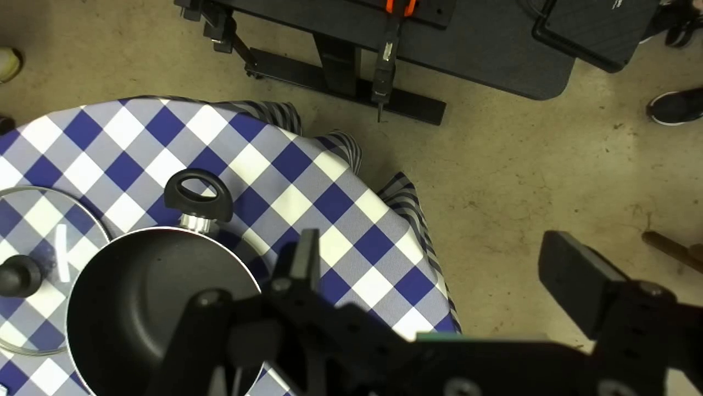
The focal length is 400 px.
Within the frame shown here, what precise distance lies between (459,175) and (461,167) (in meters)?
0.026

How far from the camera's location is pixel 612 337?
0.089m

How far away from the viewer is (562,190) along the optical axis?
1255mm

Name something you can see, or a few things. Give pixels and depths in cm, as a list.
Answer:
- lid (61,258): 57.6 cm

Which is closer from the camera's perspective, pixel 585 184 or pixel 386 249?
pixel 386 249

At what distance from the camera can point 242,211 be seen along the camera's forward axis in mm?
565

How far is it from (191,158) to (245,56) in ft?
0.534

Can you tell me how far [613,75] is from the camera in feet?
4.012

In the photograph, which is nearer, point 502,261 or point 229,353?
point 229,353

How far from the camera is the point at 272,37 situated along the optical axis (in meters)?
1.221

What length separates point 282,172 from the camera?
559 mm

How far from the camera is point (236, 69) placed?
124.7 centimetres

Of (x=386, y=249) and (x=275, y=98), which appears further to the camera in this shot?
(x=275, y=98)

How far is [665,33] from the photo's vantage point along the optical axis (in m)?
1.208

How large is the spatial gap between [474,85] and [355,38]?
35.73 inches

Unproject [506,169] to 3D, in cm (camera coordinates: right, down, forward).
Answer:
(48.3, -8.9, 125.3)

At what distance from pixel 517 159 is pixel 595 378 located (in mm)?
1274

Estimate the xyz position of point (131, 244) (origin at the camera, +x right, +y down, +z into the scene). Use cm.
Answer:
(-27.6, 5.9, 50.7)
